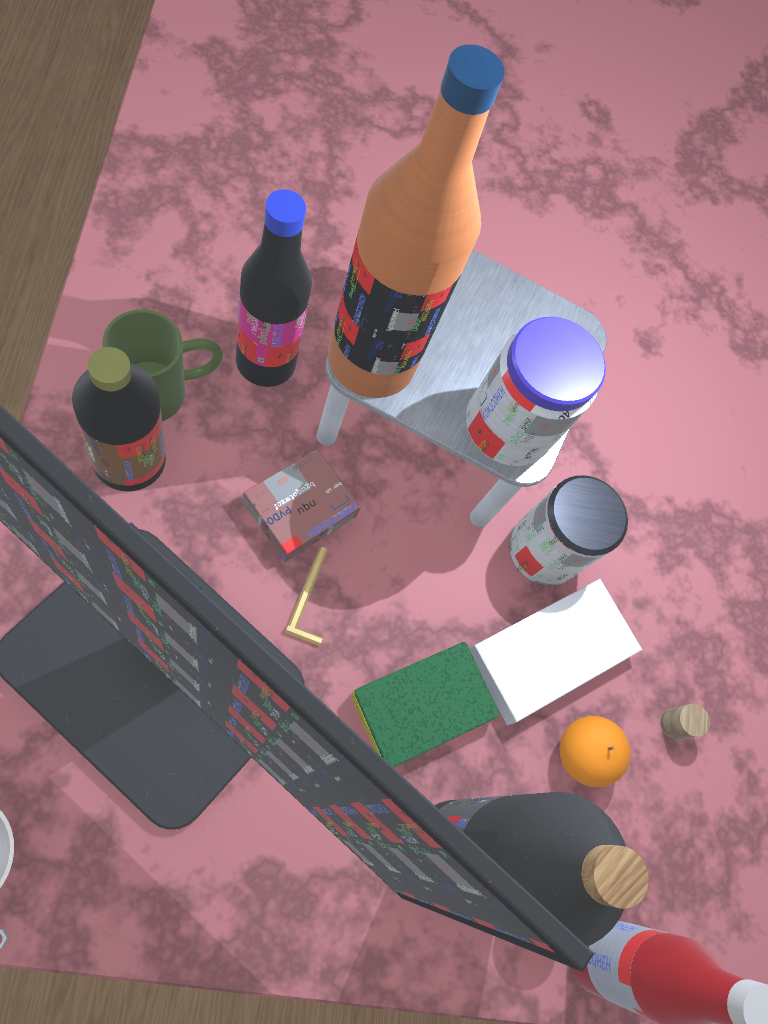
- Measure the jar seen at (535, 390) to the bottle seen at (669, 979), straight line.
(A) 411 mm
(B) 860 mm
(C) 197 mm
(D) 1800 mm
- (A)
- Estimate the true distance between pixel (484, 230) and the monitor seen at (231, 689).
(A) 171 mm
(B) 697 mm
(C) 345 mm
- (B)
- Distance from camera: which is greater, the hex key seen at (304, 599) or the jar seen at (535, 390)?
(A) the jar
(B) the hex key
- (B)
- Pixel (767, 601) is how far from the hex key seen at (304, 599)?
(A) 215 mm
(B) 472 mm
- (B)
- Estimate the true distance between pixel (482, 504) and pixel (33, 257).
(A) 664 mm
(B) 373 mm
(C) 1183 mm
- (C)
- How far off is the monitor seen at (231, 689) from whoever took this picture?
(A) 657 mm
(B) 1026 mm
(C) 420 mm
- (C)
